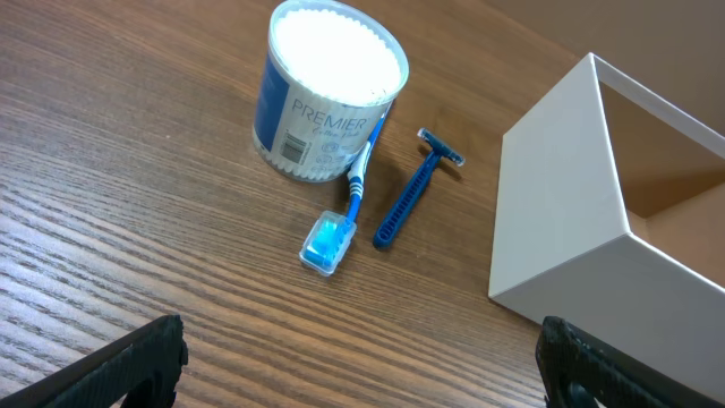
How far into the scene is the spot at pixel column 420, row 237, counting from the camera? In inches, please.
About 10.2 in
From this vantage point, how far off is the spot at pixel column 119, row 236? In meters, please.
About 0.184 m
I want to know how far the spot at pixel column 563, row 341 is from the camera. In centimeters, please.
About 8.4 cm
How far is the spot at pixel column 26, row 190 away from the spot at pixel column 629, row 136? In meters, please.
About 0.430 m
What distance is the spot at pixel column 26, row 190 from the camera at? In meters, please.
About 0.179 m
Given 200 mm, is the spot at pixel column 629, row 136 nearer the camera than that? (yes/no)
No
